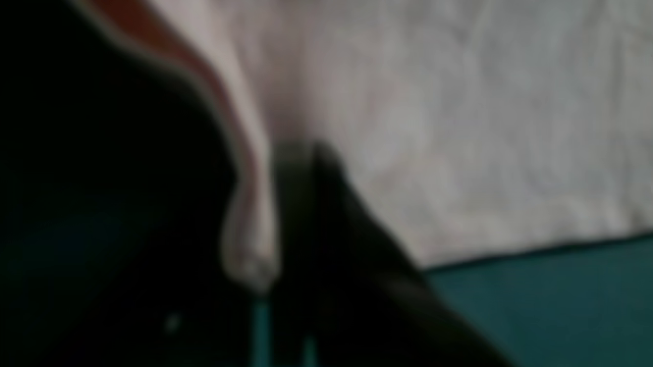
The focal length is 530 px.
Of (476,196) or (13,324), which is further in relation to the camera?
(476,196)

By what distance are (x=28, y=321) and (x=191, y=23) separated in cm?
6.6

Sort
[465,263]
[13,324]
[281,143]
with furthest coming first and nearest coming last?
1. [465,263]
2. [281,143]
3. [13,324]

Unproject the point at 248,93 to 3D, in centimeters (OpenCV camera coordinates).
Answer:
(-1.7, -1.9, 11.8)

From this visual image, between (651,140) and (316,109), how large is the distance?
0.145 meters

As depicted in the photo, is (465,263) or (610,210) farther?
(610,210)

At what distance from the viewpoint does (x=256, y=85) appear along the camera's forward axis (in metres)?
0.119

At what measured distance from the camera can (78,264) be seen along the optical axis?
9.5 centimetres

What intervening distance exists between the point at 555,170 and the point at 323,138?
0.088 meters

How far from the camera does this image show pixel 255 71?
120mm

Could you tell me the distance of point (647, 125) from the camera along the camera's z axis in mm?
205

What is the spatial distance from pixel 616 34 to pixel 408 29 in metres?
0.094

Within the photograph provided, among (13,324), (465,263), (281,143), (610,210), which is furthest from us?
(610,210)

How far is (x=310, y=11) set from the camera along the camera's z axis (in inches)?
5.01

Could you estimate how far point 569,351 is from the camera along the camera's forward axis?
181 millimetres

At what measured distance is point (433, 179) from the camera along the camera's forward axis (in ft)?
0.483

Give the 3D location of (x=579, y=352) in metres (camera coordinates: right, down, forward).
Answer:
(0.086, 0.058, 0.184)

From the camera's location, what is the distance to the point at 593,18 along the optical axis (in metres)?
0.188

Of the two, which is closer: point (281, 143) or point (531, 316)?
point (281, 143)

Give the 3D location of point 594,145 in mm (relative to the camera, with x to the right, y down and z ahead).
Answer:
(89, -12, 187)

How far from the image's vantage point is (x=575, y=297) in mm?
183

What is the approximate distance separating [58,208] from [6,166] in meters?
0.011
